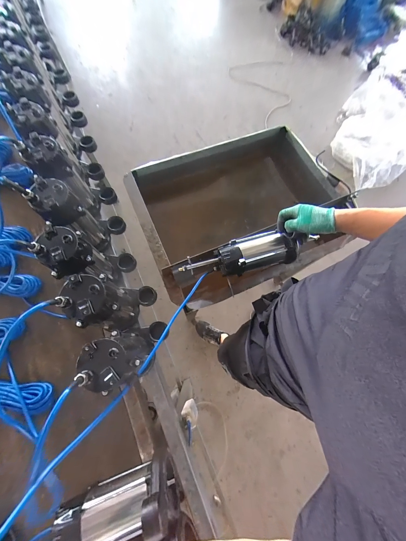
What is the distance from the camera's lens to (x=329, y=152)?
174.2 centimetres

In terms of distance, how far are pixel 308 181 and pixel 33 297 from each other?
1.26m

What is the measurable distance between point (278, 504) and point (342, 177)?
230.8 centimetres

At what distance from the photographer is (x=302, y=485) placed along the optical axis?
1.16 m

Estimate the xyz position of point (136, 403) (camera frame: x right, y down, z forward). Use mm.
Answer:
(-174, 350, 532)

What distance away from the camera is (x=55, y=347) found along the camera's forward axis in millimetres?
564

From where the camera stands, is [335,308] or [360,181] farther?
[360,181]

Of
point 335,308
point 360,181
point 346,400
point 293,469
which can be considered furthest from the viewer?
point 360,181

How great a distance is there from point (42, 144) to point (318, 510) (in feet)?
2.57

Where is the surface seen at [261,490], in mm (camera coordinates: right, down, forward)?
(322, 1214, 1118)

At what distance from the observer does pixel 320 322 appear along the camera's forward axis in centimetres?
26.6

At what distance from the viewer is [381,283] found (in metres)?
0.21

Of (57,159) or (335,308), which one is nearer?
(335,308)

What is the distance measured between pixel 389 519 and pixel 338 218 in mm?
469

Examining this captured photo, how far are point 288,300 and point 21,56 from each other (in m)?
0.97

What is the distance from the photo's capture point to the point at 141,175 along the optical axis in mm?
811

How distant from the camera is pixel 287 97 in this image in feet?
6.35

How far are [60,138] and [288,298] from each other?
766mm

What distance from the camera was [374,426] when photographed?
16.3 centimetres

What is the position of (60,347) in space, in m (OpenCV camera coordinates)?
(-0.398, 0.216, 0.565)

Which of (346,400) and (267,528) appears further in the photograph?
(267,528)

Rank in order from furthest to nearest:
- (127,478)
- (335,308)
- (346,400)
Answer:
(127,478) → (335,308) → (346,400)

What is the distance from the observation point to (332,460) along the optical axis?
195 mm
